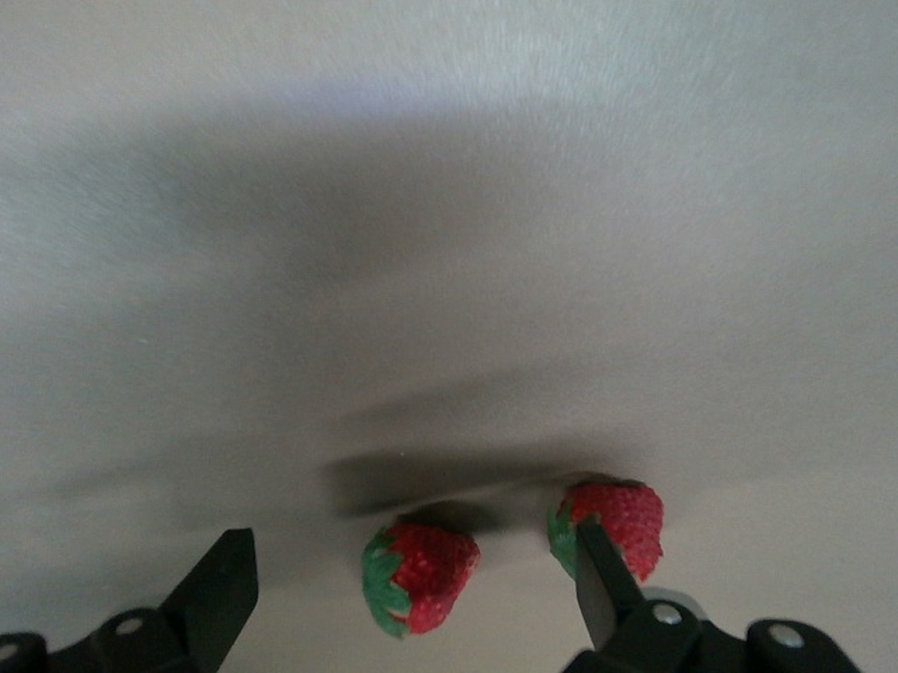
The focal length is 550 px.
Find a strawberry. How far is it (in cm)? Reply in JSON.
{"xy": [418, 567], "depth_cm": 15.4}
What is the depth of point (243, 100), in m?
0.13
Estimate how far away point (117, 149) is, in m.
0.13
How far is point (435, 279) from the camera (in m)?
0.14
